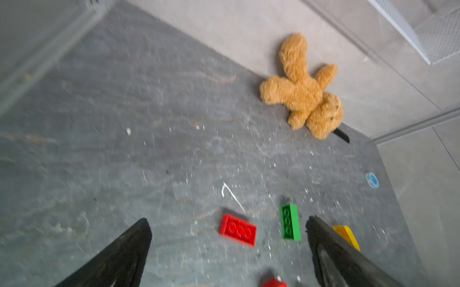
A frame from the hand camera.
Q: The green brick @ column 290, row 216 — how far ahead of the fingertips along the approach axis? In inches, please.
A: 6.8
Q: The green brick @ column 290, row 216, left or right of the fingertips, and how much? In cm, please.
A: 13.0 right
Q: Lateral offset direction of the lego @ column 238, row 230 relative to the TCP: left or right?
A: right
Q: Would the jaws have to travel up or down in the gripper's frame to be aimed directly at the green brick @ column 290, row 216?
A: down
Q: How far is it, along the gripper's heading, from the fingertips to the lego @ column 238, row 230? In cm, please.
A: 12.5
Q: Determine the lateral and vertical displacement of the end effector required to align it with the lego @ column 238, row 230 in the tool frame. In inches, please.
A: 0.7 right, 7.2 down
